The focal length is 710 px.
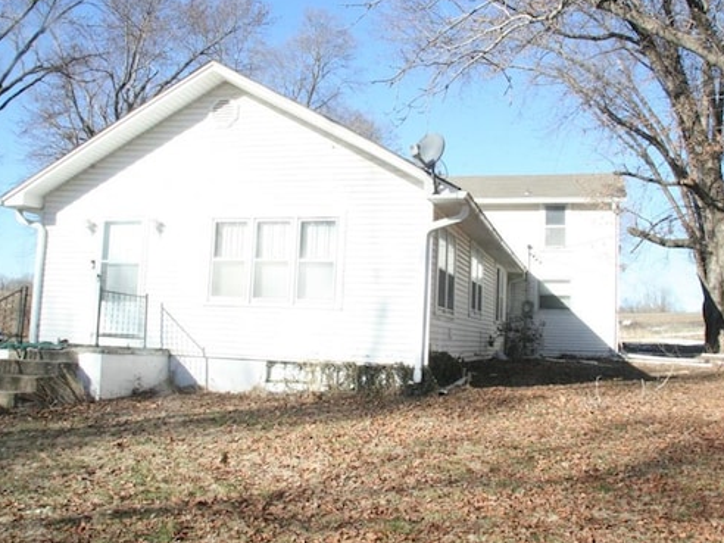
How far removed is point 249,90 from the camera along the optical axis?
37.3ft

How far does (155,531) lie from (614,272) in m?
21.3

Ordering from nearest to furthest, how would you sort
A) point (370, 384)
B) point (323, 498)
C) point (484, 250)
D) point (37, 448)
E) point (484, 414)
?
1. point (323, 498)
2. point (37, 448)
3. point (484, 414)
4. point (370, 384)
5. point (484, 250)

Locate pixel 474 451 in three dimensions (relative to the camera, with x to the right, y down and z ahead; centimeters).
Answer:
(109, 174, 685)

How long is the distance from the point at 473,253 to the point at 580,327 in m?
10.3

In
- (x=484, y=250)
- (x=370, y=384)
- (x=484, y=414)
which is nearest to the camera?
(x=484, y=414)

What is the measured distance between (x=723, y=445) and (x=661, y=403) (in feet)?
8.52

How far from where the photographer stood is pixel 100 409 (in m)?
9.63

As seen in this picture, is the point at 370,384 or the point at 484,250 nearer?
the point at 370,384

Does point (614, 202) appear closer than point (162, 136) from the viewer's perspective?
No

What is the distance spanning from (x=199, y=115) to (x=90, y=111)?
20.4 m

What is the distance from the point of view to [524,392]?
1081 cm

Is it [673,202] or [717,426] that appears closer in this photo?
[717,426]

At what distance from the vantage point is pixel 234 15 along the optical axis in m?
31.0

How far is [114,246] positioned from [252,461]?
679 centimetres

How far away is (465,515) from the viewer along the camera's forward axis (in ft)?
16.4

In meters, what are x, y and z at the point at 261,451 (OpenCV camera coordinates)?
(-1.00, 1.78, 7.11)

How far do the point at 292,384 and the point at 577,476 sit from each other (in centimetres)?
576

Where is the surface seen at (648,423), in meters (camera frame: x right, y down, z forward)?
(3.28, 1.74, 8.01)

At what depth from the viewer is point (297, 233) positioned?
11.2m

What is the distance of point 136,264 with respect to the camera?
12084 mm

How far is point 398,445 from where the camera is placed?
7160 millimetres

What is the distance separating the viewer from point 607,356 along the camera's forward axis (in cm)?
2311
